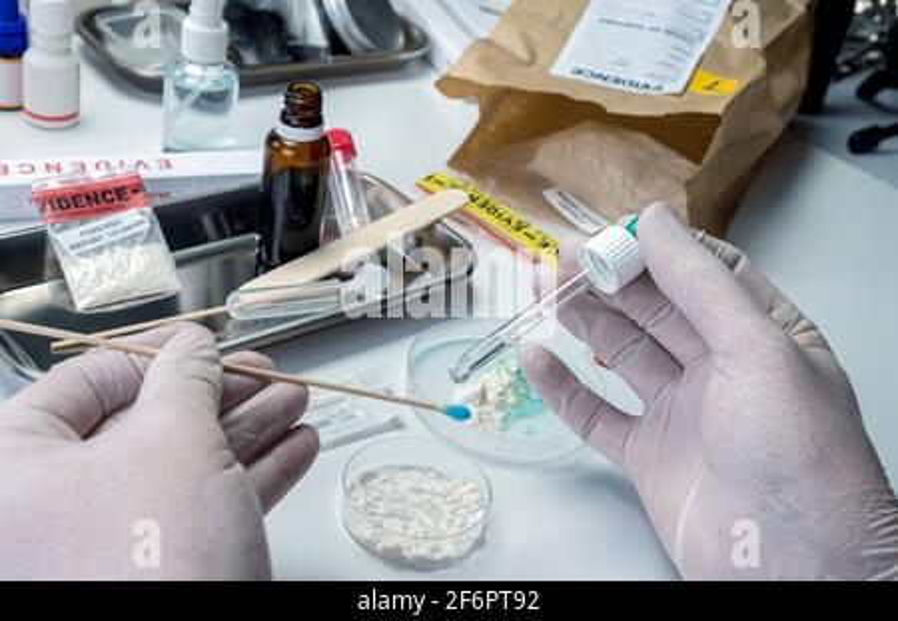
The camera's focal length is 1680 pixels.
Input: Hey, how wide's the petri dish with white powder near 416,504?
Output: ~2.3 inches
Input: How long is the second petri dish near 483,438 in actual size?
Output: ~3.2 inches
Input: Whats the length of the brown glass dropper bottle near 294,180
Output: ~3.2 inches
Input: distance from camera to the plastic pipette near 597,272?
Output: ~27.3 inches
